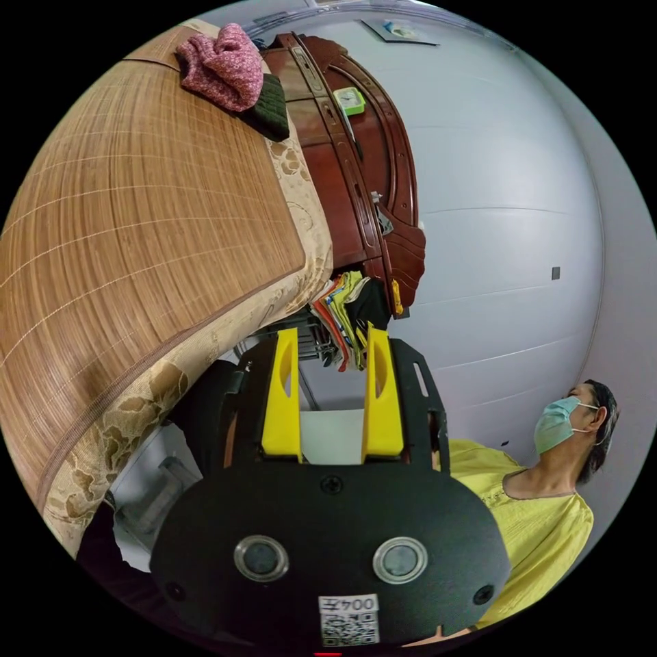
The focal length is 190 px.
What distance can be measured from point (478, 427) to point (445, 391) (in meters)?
1.003

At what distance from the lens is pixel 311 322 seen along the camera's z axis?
0.971 metres

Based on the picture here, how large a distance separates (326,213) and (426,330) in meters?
1.167

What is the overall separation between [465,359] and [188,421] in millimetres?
1961

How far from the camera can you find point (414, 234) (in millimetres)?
1042

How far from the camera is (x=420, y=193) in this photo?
0.973m

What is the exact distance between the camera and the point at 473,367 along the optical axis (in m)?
1.539

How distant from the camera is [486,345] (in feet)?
4.581

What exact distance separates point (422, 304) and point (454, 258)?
0.420m

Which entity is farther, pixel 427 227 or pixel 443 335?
pixel 443 335

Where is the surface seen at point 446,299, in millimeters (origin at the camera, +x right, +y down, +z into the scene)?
(891, -269, 1305)

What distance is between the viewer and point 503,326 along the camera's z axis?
1.265 metres

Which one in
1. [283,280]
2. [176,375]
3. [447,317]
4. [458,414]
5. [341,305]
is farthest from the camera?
[458,414]

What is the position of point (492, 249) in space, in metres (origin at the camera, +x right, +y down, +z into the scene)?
(1.171, -0.613, 1.012)

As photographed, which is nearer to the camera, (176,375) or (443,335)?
(176,375)

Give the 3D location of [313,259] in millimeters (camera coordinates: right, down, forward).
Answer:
(-76, -345, 842)

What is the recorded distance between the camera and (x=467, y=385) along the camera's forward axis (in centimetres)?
165.6

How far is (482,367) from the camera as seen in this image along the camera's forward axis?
151.1 cm

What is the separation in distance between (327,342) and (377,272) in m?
0.492

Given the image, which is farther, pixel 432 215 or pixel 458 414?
pixel 458 414

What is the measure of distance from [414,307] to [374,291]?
22.20 inches

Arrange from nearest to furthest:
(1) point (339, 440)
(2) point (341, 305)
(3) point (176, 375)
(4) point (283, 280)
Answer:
(3) point (176, 375) < (4) point (283, 280) < (2) point (341, 305) < (1) point (339, 440)

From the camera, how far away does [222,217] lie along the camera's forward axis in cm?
35.6
